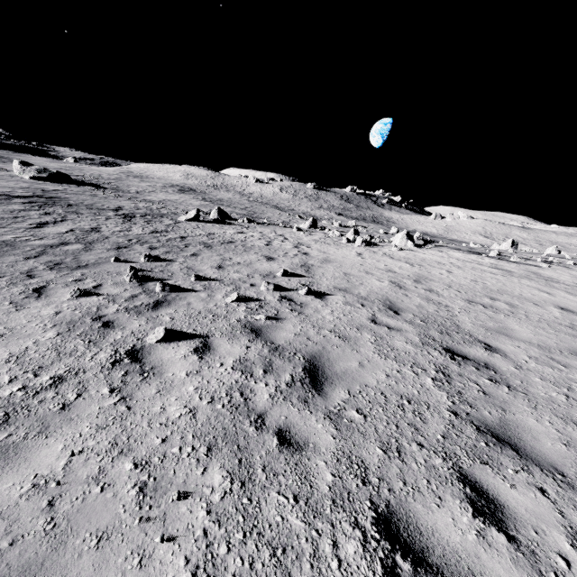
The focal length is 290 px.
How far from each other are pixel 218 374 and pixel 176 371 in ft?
2.03

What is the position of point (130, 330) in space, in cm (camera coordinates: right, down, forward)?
(-291, 77, 530)

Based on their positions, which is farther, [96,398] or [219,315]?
[219,315]

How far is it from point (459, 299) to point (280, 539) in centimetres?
879

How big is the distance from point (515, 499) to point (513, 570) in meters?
0.77

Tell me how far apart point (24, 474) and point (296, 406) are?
2.76 metres

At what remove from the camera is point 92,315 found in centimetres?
574

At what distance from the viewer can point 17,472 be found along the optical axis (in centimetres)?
260

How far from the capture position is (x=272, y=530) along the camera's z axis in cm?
238

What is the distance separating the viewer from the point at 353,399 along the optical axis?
407cm

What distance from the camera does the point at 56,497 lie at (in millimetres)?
2438

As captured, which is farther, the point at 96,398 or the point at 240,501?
the point at 96,398

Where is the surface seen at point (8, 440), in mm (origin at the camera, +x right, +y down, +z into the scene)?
(-2814, 1527, 2900)

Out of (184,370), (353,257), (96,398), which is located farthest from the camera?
(353,257)

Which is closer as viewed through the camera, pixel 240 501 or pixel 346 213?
pixel 240 501

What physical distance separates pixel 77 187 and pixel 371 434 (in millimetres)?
52433

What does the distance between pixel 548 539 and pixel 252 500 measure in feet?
8.68

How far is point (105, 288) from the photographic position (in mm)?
7219

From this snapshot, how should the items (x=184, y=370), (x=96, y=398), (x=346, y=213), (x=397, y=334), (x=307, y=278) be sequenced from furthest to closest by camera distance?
1. (x=346, y=213)
2. (x=307, y=278)
3. (x=397, y=334)
4. (x=184, y=370)
5. (x=96, y=398)

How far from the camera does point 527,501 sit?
2877mm

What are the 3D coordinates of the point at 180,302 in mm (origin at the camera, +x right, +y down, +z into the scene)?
(-2557, 332, 6848)

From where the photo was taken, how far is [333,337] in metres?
5.82

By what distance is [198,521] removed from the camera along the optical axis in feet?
7.82
